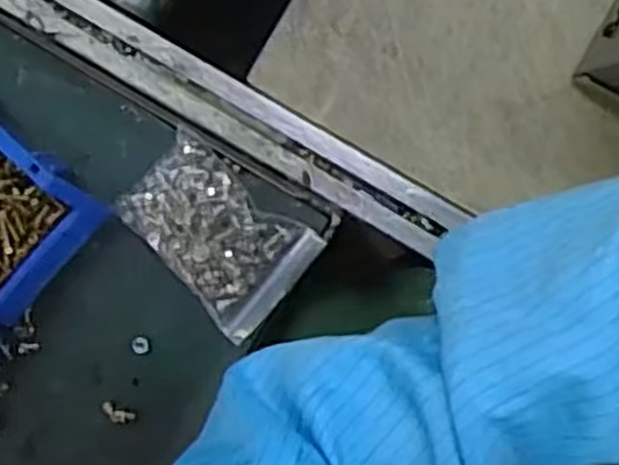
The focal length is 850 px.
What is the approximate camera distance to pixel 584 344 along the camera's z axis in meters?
0.258

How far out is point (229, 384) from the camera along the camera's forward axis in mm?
299

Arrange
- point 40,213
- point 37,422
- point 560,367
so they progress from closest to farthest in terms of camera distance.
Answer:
1. point 560,367
2. point 40,213
3. point 37,422

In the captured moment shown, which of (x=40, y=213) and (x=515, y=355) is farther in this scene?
(x=40, y=213)

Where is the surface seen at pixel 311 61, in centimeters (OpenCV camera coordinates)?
(0.1, -11.9, 58.6)

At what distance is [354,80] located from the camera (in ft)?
1.921

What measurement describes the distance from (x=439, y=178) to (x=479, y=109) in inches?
2.12

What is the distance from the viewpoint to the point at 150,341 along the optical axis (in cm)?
58.5

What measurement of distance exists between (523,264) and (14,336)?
0.402 metres

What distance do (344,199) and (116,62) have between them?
0.617 feet

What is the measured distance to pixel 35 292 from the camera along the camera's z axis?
56.7 cm

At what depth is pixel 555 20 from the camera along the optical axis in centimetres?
58.2

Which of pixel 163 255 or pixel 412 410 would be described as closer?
pixel 412 410

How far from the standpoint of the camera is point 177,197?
552mm

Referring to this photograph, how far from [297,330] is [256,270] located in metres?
0.053

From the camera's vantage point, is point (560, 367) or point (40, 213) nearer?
point (560, 367)

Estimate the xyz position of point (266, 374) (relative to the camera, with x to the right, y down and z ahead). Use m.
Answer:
(-0.015, 0.049, 0.301)

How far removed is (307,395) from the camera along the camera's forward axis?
0.285m

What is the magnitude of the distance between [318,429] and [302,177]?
331 mm

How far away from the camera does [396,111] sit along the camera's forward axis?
590 millimetres

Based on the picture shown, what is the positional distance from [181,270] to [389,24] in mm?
219

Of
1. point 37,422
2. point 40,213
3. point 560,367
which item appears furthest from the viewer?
point 37,422

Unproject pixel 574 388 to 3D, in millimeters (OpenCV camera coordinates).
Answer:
(75, 44, 257)
